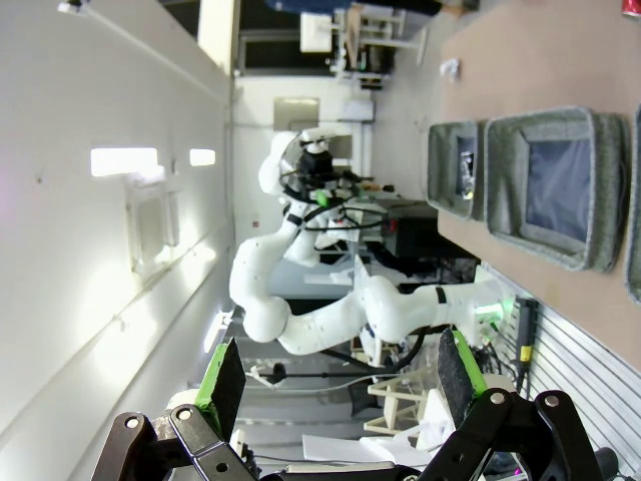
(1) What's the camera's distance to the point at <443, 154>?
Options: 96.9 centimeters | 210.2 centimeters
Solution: 96.9 centimeters
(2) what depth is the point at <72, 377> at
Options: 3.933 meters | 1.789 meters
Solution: 1.789 meters
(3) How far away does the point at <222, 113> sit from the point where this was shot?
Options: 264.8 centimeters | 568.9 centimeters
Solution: 568.9 centimeters
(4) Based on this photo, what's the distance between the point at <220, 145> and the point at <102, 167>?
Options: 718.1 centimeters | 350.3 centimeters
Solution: 350.3 centimeters
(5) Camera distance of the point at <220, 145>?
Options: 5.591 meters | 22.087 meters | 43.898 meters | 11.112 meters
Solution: 5.591 meters
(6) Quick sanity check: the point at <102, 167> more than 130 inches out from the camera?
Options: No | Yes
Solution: No
